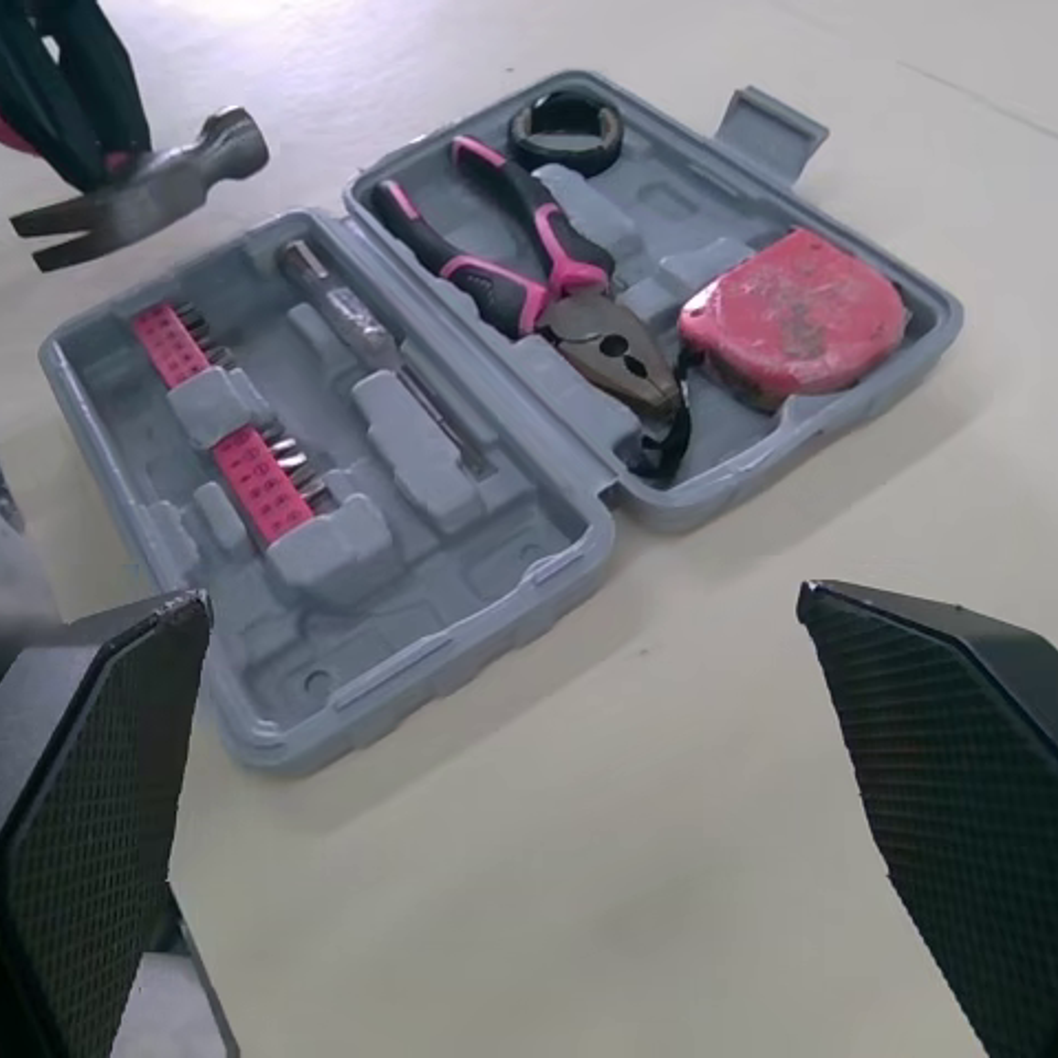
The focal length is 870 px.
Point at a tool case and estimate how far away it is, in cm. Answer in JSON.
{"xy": [355, 618], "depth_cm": 24.4}
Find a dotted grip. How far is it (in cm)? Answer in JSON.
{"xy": [256, 479], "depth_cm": 26.7}
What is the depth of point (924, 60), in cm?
36.5
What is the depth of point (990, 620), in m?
0.08
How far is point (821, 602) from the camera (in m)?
0.10
